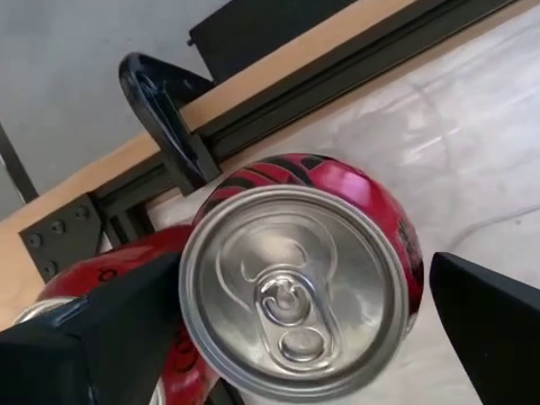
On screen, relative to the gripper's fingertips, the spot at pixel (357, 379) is lower.
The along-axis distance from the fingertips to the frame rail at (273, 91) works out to 3.9in.
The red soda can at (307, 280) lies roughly 0.8in from the fingertips.
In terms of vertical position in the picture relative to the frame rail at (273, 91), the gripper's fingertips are further down.
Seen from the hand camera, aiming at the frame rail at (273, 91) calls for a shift up.
